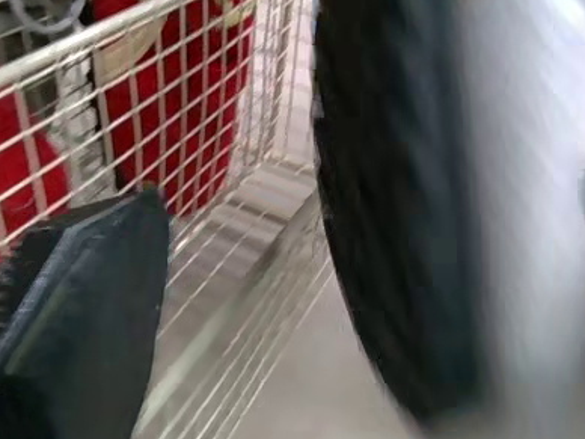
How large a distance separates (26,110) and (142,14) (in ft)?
0.142

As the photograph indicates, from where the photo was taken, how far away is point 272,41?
0.276m

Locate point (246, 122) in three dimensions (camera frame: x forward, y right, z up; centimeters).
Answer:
(30.5, -2.3, 5.0)

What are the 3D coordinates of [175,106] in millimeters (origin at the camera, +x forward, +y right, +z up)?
(226, -44, 44)

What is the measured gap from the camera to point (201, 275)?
0.271 m

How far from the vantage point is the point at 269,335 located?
0.256 metres

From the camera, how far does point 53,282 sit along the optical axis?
0.065m

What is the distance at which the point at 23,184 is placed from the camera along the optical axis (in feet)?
0.506

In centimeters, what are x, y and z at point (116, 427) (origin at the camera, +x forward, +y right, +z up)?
(7.6, -2.2, -2.5)

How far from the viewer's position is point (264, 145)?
320 millimetres

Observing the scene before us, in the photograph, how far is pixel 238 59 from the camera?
23.7 centimetres

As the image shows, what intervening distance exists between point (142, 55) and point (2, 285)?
0.152 meters

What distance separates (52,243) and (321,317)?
0.205 metres

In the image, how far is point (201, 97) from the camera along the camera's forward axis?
0.227m

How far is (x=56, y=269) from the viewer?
0.067 m
